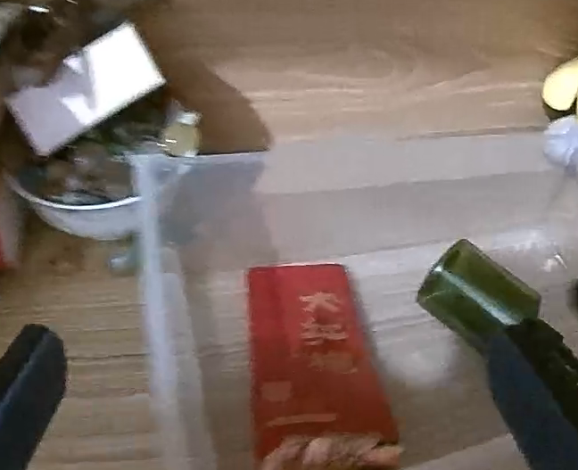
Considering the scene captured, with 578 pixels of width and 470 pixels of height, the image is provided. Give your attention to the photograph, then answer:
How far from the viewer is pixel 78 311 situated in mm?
269

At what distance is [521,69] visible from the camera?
390mm

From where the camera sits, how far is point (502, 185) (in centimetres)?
30.9

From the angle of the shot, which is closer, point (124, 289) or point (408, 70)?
point (124, 289)

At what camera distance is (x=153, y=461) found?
0.218m

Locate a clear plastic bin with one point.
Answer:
[171, 317]

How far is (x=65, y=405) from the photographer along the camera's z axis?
0.756ft

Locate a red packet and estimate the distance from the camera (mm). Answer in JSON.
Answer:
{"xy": [318, 371], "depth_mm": 238}

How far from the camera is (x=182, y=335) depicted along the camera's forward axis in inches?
10.22

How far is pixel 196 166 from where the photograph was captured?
243 mm

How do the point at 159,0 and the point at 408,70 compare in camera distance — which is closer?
the point at 159,0

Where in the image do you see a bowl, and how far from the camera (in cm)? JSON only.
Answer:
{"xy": [87, 214], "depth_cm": 25.4}

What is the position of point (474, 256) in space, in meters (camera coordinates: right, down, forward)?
(0.092, 0.012, 0.261)

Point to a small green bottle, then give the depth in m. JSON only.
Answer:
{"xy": [474, 295], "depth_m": 0.253}

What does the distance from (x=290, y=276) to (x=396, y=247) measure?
7.2cm

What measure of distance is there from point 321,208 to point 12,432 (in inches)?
8.42

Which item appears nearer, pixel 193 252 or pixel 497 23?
pixel 193 252

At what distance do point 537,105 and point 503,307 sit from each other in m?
0.248

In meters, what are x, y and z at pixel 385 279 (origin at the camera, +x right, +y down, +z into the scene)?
(0.054, 0.025, 0.305)

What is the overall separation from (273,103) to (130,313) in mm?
172

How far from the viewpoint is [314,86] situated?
36.0 cm
